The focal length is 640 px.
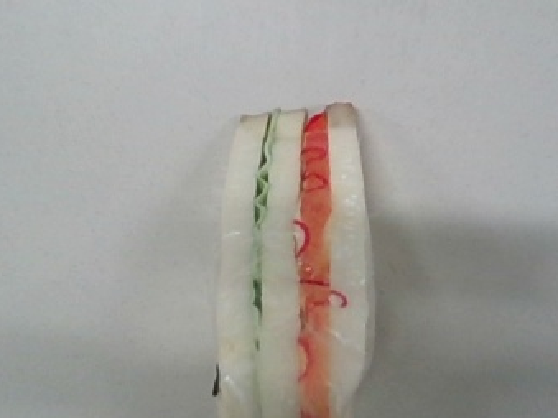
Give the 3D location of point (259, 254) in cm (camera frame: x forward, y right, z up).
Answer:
(20.5, -0.6, -1.5)

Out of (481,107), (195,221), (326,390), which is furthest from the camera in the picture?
(195,221)

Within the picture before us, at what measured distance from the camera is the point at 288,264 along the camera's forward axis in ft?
0.665

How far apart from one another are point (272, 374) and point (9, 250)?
14.9 cm

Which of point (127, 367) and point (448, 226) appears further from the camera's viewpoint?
point (127, 367)

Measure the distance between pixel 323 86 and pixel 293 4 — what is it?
0.109 feet

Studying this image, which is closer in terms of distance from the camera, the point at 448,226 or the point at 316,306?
the point at 316,306

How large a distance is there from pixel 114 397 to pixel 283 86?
157mm

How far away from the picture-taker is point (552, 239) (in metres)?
0.258

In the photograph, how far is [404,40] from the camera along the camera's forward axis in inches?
9.92

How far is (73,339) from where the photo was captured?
0.944ft

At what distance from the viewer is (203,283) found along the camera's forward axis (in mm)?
277

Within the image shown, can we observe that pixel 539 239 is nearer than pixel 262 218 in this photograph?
No

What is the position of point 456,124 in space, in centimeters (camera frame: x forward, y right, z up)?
(25.5, 7.2, 3.4)

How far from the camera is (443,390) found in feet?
0.899

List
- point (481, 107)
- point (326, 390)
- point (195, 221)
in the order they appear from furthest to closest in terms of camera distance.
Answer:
1. point (195, 221)
2. point (481, 107)
3. point (326, 390)

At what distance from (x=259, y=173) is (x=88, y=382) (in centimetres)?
13.9

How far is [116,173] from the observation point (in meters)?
0.273

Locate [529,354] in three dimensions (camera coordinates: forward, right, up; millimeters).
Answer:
(267, 109, -64)

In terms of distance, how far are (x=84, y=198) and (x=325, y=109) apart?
0.353ft

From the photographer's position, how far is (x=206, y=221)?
27.3 centimetres

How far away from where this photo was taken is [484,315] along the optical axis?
266mm

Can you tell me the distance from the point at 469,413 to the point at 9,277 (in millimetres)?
211
